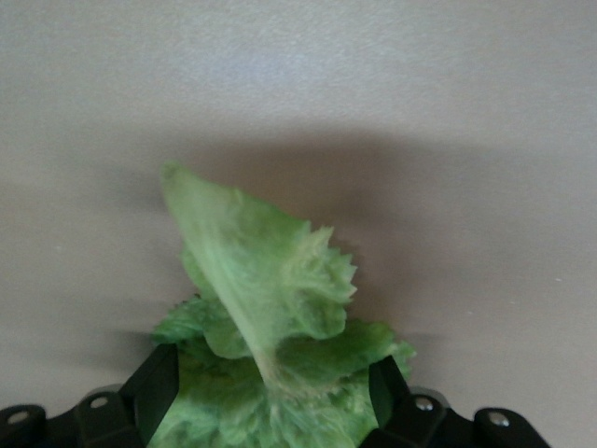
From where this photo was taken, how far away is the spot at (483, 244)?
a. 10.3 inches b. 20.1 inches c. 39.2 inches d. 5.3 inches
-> d.
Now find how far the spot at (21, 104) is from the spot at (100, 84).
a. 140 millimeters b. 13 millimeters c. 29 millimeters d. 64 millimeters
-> c.
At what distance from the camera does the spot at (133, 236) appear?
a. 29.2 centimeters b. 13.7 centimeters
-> b.
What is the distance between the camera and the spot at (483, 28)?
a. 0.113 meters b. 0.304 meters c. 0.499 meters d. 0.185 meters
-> a.
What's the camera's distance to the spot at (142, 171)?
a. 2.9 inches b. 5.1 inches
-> b.
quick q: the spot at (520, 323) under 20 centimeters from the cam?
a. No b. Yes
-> b.
